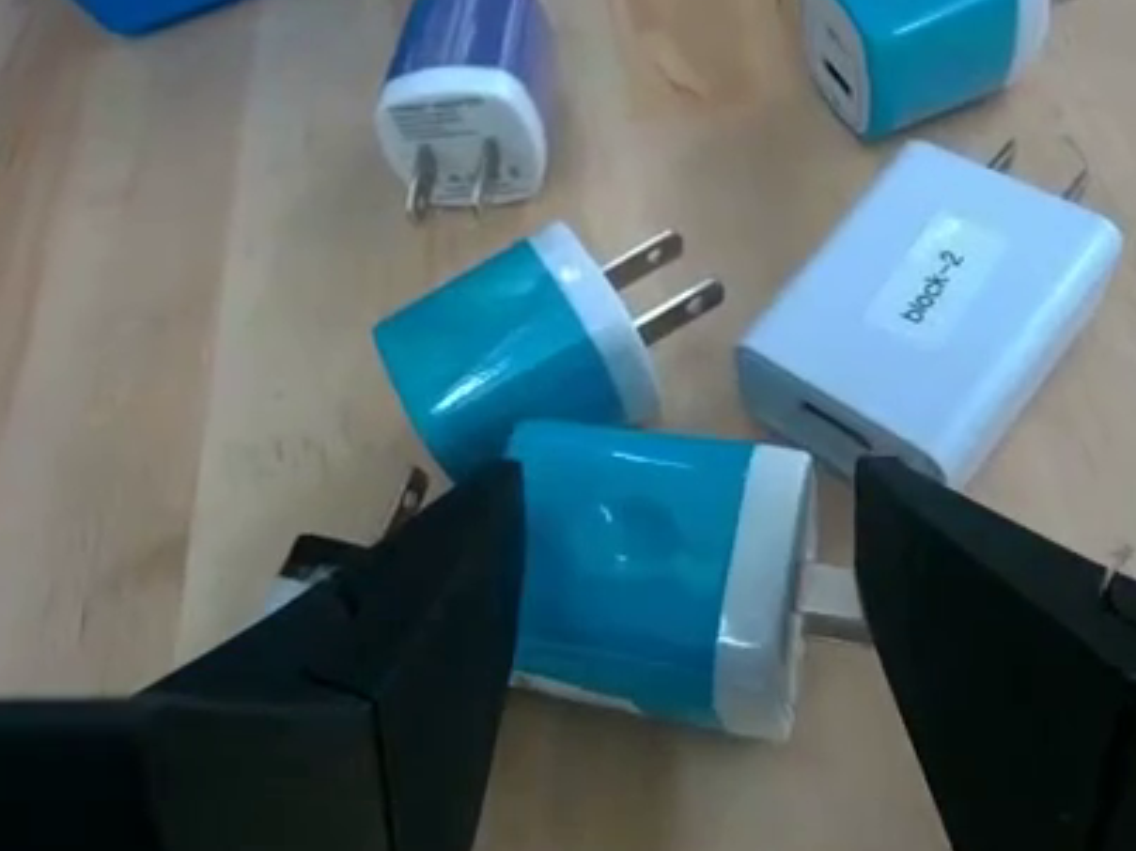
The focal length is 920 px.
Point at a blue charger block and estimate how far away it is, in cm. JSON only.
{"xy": [666, 514], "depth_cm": 11.3}
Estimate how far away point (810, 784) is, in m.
0.12
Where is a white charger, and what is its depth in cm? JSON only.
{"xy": [911, 336], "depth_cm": 12.6}
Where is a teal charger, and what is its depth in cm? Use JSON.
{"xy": [928, 4], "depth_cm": 15.5}
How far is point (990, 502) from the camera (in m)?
0.14
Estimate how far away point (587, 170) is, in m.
0.19
